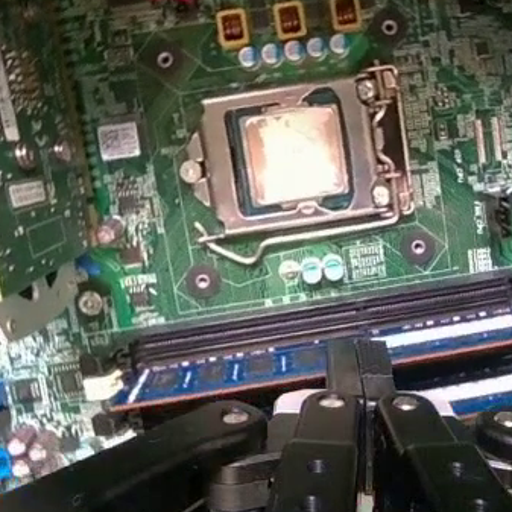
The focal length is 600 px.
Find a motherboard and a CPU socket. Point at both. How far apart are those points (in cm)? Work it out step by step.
Motherboard: at (227, 63), depth ≈ 19.8 cm
CPU socket: at (292, 163), depth ≈ 19.8 cm
Offset across the image ≈ 3.9 cm
Depth offset = 19.8 − 19.8 = 0.0 cm
Straight-line distance = √(offset across the image² + depth offset²) = √(3.9² + 0.0²) = 3.9 cm
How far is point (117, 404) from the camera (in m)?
0.183
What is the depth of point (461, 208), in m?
0.207
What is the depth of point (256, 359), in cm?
19.1
